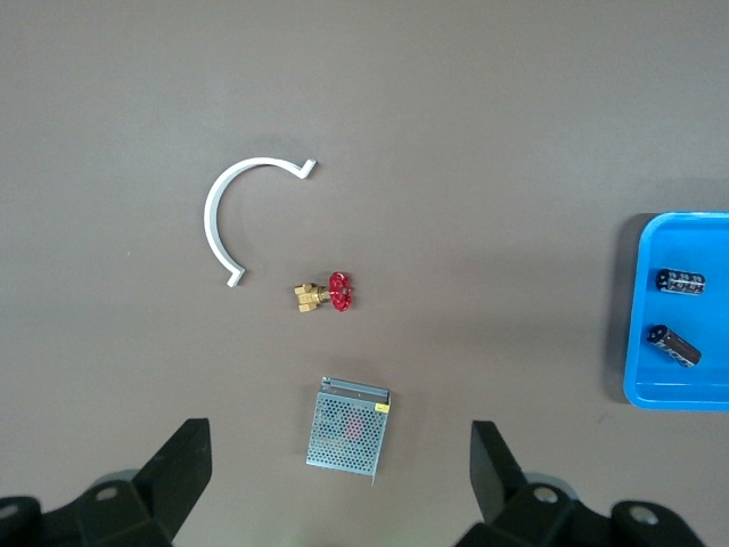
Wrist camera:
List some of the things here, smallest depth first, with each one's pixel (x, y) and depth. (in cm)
- black cylindrical capacitor: [670, 280], 56.4 cm
- blue tray: [685, 241], 57.7 cm
- black cylindrical capacitor: [662, 336], 57.8 cm
- brass valve: [309, 295], 58.7 cm
- metal power supply: [350, 421], 60.6 cm

